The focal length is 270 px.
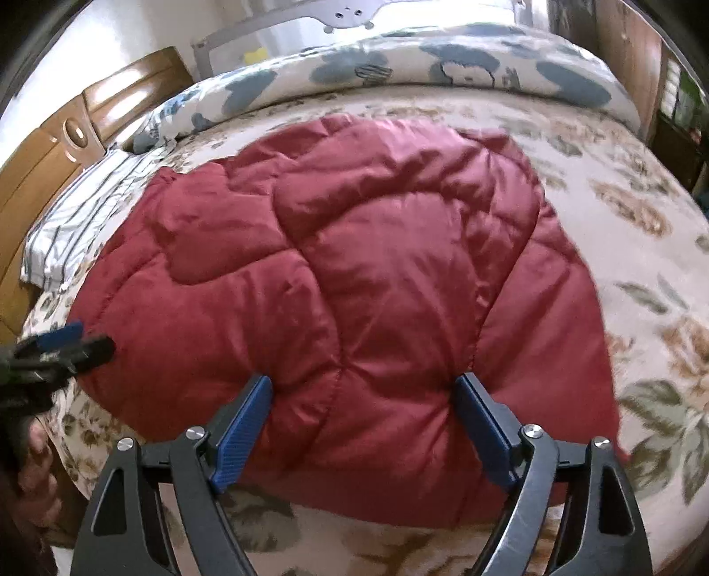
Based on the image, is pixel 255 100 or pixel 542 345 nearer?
pixel 542 345

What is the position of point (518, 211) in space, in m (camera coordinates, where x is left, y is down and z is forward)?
(-0.102, -0.060, 0.147)

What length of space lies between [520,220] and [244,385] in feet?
0.58

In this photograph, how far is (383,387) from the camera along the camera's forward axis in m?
0.10

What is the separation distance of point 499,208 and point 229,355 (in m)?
0.17

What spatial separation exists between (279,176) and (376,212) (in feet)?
0.29

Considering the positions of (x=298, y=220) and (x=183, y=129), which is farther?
(x=183, y=129)

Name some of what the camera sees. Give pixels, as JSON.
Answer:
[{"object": "striped pillow", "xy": [75, 226]}, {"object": "floral bedspread", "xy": [642, 212]}, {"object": "rolled blue-and-white duvet", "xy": [442, 71]}]

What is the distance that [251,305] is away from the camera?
0.391ft

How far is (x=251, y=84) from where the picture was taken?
60.6 centimetres

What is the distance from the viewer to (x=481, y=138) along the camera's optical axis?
200 millimetres

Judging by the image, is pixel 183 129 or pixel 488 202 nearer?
pixel 488 202

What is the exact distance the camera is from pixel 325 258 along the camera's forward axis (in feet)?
0.42

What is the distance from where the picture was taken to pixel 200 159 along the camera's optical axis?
1.732ft

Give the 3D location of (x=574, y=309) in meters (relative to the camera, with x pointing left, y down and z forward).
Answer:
(-0.108, 0.003, 0.106)

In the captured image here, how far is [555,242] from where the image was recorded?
0.13m

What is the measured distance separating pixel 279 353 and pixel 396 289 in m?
0.06

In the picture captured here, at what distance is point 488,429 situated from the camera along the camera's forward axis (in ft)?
0.25
